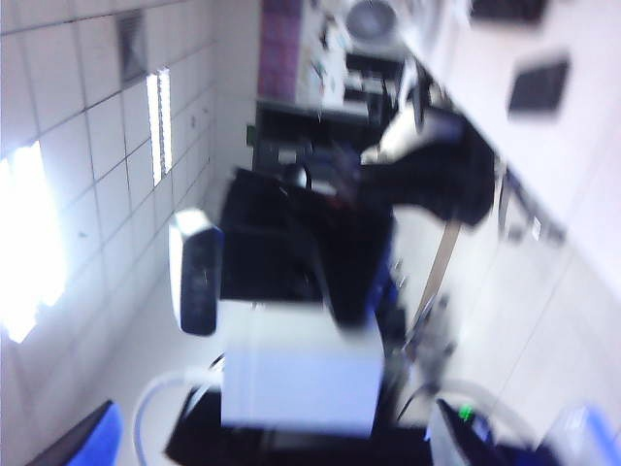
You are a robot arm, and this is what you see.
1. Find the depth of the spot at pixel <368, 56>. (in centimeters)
About 382.2 cm.
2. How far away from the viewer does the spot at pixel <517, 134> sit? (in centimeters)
About 74.2 cm.
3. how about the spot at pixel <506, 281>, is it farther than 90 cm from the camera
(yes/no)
Yes.
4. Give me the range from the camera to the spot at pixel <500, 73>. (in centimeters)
About 85.6 cm.
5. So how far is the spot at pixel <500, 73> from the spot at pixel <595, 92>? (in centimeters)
About 33.9 cm.
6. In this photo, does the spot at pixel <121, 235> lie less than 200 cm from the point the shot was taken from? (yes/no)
No.
